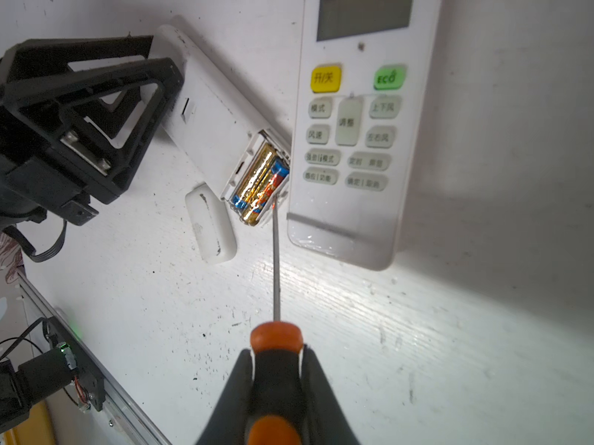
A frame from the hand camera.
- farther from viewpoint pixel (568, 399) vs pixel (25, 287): pixel (25, 287)
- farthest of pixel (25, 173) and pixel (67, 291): pixel (67, 291)
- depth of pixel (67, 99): 11.3 cm
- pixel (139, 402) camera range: 31.7 cm
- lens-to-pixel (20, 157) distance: 11.1 cm
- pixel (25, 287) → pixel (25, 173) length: 66.7 cm
